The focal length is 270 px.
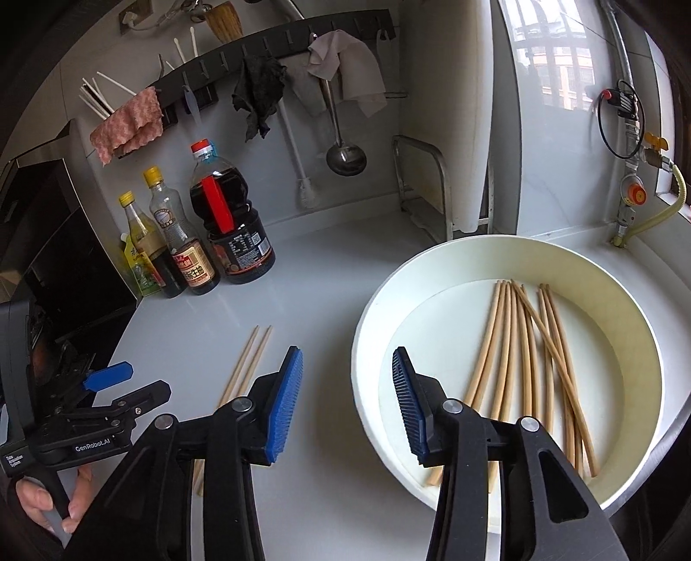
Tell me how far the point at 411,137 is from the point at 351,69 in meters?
0.154

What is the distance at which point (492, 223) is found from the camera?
340 millimetres

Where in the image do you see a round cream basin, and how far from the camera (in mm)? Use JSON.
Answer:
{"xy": [432, 267], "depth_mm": 277}

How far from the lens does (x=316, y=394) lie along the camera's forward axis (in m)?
0.263

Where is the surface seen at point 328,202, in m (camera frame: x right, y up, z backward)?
(-0.038, 0.188, -0.523)

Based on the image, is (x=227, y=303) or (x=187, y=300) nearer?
(x=227, y=303)

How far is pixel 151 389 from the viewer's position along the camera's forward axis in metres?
0.149

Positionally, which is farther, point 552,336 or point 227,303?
point 227,303

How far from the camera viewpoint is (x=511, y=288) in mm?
272

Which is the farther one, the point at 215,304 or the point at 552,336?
the point at 215,304

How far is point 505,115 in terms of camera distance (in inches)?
8.87

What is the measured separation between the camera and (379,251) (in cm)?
43.9

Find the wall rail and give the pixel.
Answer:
(268, 47)

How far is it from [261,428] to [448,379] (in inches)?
7.53

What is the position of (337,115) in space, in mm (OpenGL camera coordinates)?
(-17, 331, -410)

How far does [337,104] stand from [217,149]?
248 mm

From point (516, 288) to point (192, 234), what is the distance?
1.670 ft

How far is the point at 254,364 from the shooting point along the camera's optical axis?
1.011ft

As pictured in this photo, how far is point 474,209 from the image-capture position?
278 millimetres
